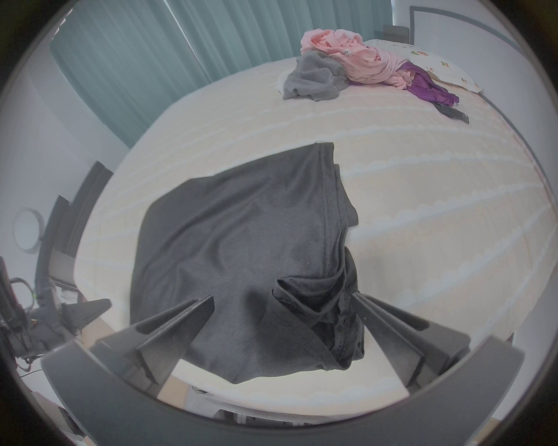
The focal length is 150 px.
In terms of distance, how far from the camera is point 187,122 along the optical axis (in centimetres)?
42.6

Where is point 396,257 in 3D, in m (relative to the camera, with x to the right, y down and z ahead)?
(0.111, 0.032, 0.119)

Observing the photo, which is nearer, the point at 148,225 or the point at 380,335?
the point at 380,335

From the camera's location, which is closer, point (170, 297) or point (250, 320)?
point (250, 320)

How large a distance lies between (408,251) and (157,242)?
298mm

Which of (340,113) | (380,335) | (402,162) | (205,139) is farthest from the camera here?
(205,139)

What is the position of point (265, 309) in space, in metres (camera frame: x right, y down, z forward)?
(-0.011, 0.071, 0.113)

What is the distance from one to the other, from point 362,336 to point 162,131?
2.925 ft

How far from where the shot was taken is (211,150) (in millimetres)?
272

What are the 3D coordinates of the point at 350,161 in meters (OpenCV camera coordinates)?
(0.094, -0.082, 0.178)

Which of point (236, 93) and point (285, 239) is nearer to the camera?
point (285, 239)

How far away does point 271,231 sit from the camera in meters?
0.144

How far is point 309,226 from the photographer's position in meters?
0.140

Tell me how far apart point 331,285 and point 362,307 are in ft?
0.124

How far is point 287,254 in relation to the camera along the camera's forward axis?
0.131 meters

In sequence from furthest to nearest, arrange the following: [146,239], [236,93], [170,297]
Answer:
[236,93] > [146,239] > [170,297]

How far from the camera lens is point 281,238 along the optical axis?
139 mm

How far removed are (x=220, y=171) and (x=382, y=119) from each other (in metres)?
0.298

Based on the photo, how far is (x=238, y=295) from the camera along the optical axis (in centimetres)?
12.4

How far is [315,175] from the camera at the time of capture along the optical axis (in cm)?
15.4

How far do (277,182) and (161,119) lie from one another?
3.698 feet

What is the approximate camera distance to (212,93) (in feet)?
1.841

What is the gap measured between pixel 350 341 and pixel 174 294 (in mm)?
178
